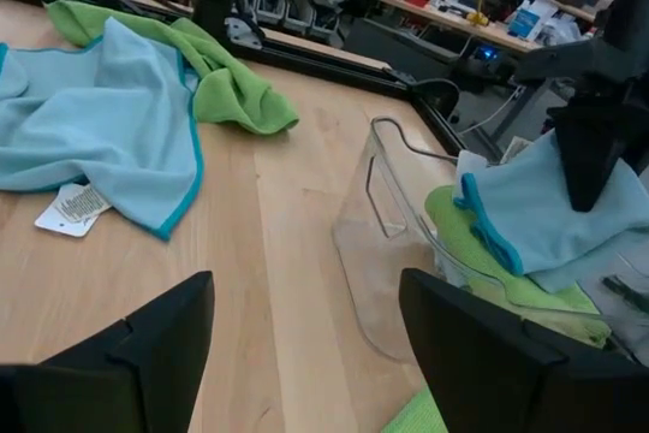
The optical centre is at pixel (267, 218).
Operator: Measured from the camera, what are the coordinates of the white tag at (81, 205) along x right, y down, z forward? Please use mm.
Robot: (-141, -10, 291)
